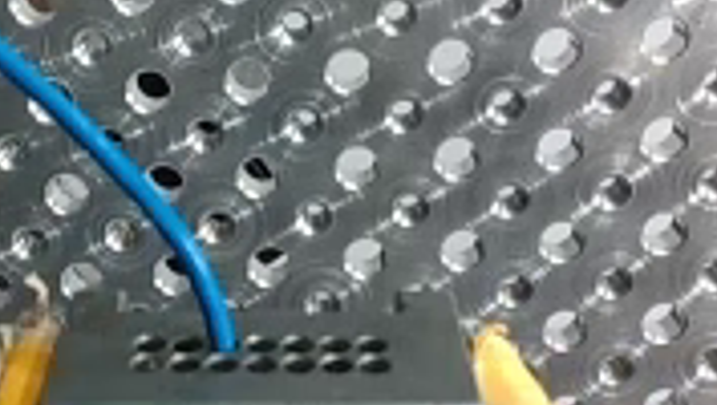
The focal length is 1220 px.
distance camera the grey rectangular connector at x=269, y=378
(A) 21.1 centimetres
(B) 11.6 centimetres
B
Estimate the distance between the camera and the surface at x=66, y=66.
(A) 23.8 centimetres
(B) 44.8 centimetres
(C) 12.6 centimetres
A
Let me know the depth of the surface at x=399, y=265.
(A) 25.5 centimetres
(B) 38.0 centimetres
A
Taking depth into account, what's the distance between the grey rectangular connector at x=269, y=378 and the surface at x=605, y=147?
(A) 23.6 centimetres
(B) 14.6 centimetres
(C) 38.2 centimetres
B
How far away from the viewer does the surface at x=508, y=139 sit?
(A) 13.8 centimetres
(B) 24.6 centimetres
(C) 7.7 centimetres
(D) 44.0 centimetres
B
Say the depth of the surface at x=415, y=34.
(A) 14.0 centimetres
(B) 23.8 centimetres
B
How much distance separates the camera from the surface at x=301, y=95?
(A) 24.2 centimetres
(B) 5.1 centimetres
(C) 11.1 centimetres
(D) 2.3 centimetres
A
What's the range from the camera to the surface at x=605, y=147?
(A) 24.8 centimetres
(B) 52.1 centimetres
A
